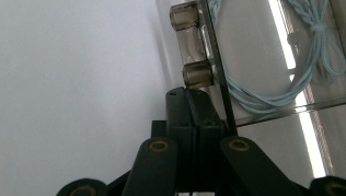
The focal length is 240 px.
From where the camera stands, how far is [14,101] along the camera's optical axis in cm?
10.9

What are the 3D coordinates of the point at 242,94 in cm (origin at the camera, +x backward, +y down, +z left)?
(-11.6, -0.2, -3.3)

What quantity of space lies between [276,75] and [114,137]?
3.28 inches

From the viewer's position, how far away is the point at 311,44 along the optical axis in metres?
0.12

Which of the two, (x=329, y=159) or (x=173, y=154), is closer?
(x=173, y=154)

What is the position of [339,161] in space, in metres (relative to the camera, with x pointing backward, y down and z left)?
(-0.116, 0.030, -0.078)

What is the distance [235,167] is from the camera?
6.2cm

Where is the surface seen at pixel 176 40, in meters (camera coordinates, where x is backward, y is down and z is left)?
(-0.113, -0.028, -0.001)

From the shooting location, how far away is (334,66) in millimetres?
117

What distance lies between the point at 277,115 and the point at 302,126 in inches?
0.51

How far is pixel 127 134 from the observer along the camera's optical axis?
0.11 metres

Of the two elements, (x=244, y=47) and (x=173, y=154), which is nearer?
(x=173, y=154)

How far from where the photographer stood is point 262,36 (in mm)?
117

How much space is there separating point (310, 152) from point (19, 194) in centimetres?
13.8

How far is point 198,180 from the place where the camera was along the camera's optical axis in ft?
0.26

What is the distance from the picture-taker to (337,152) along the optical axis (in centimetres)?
11.6

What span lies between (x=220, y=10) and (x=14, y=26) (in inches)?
3.95

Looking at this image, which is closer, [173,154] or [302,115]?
[173,154]

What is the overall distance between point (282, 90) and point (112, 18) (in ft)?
0.29

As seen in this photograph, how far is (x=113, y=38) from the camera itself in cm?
11.2

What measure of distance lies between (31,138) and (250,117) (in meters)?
0.10
